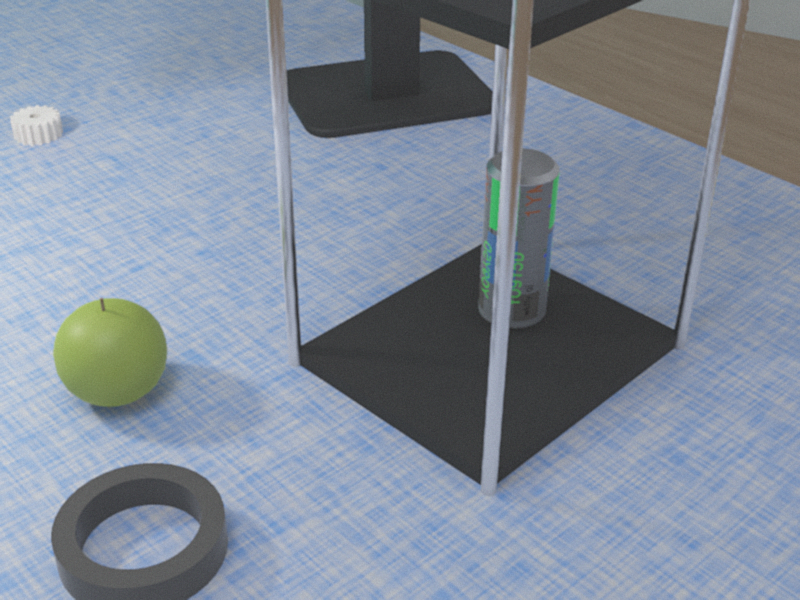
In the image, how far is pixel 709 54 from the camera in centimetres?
331.7

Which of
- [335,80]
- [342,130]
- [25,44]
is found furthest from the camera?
[25,44]

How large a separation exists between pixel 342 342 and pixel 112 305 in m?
0.174

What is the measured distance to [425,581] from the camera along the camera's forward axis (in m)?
0.679

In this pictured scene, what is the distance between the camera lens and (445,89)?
1244 mm

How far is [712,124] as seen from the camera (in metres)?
0.765

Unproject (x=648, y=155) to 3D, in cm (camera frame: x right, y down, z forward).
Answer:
(25.3, -14.7, 113.8)

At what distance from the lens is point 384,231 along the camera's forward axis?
3.325ft

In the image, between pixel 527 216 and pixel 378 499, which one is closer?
pixel 378 499

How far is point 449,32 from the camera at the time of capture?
135.71 inches

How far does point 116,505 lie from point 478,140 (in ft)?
1.954

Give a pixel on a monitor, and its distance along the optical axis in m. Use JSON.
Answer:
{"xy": [386, 83], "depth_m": 1.211}

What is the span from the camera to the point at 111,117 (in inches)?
47.37

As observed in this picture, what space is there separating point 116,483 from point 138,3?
0.943 meters

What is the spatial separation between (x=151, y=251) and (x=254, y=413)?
0.245 meters

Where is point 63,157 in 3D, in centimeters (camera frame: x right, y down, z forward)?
(-33.9, -14.3, 112.7)

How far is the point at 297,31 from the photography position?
140.9cm

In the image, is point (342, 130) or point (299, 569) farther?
point (342, 130)
